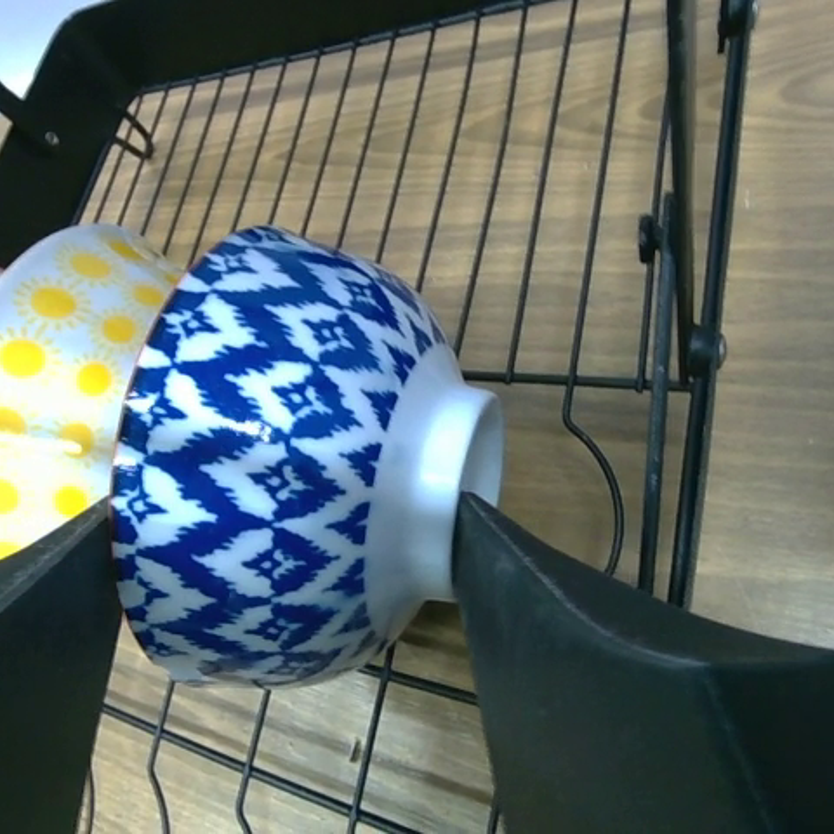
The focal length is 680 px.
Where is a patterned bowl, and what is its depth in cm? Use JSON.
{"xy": [306, 433], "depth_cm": 12.1}
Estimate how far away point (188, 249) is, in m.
0.325
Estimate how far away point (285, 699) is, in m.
0.224
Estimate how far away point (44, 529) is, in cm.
16.0
